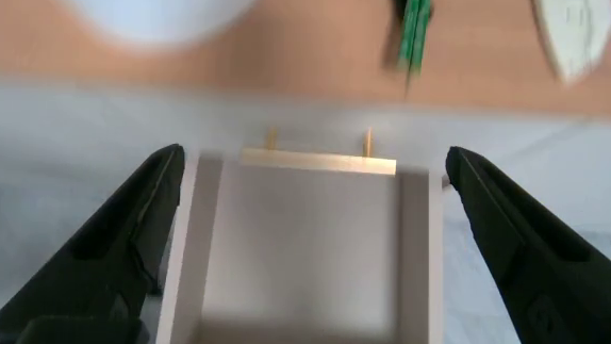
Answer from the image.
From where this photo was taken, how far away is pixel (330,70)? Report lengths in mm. The depth is 213mm.
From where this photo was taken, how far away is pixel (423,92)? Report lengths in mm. The depth is 211mm.
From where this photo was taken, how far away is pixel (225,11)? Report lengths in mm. The depth is 210mm.
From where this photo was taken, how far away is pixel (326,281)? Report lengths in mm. The depth is 602mm.
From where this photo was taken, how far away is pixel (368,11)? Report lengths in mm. The depth is 223mm.
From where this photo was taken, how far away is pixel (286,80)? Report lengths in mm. The depth is 211mm.
